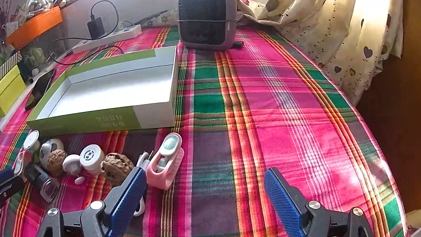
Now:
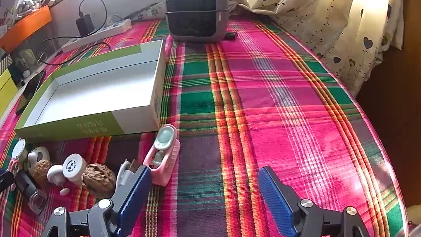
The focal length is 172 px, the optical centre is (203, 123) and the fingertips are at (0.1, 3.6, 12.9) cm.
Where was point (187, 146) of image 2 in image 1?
[200, 140]
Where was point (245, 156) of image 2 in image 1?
[253, 150]
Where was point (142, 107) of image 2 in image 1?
[161, 103]
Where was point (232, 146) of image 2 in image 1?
[241, 141]
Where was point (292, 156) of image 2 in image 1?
[294, 151]
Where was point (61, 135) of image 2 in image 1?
[76, 129]
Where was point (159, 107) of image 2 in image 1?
[174, 106]
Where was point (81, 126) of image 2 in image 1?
[99, 119]
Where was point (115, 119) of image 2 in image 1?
[134, 114]
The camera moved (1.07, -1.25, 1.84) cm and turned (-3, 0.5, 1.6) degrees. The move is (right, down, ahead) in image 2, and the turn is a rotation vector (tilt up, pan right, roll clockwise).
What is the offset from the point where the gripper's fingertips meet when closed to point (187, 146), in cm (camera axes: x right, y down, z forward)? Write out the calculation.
Same point in image 1: (200, 140)
Lens distortion: small
Without the rotation = (200, 140) rotated by (3, -0.5, -1.6) degrees = (199, 131)
Shift in y = 131 − 146 = -15 px
Pixels from centre = 131 − 123 = 8 px
Depth = (focal length × move down − pixels from centre × move ahead) ÷ shift = (172 × (-1.25) − 8 × 1.84) ÷ (-15) = (-215 − 14.72) ÷ (-15) = -229.72 ÷ (-15) = 15.3 cm
Right of the camera = (x − centre x) × depth ÷ focal length = (187 − 203) × 15.3 ÷ 172 = -1.4 cm
Down from the camera = (y − centre y) × depth ÷ focal length = (146 − 123) × 15.3 ÷ 172 = 2.0 cm
From the fingertips = (right, down, depth) − fingertips = (-1.4, 2.0, 15.3) − (0.1, 3.6, 12.9) = (-1.5, -1.6, 2.4) cm
Between the fingers? no
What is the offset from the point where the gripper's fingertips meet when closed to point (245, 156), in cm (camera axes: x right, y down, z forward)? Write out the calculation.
Same point in image 1: (253, 150)
Lens distortion: small
Without the rotation = (253, 150) rotated by (3, -0.5, -1.6) degrees = (252, 139)
Shift in y = 139 − 156 = -17 px
Pixels from centre = 139 − 123 = 16 px
Depth = (focal length × move down − pixels from centre × move ahead) ÷ shift = (172 × (-1.25) − 16 × 1.84) ÷ (-17) = (-215 − 29.44) ÷ (-17) = -244.44 ÷ (-17) = 14.4 cm
Right of the camera ≈ 3.7 cm
Down from the camera ≈ 2.9 cm
From the fingertips = (right, down, depth) − fingertips = (3.7, 2.9, 14.4) − (0.1, 3.6, 12.9) = (3.6, -0.7, 1.5) cm
Between the fingers? no
